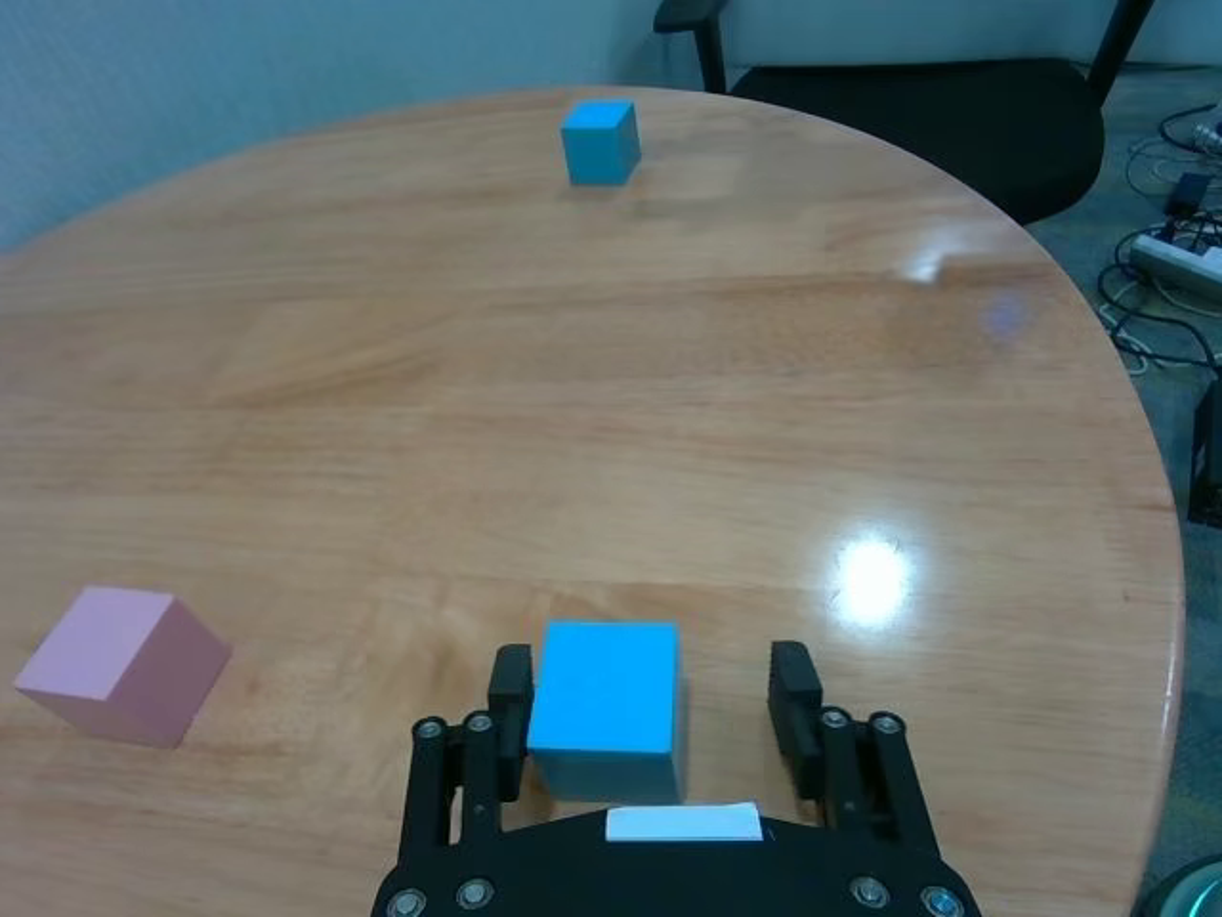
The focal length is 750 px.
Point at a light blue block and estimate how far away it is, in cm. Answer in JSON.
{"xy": [606, 709], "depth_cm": 15.3}
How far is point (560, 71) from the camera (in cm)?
99.8
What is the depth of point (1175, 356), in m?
1.245
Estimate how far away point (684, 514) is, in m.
0.229
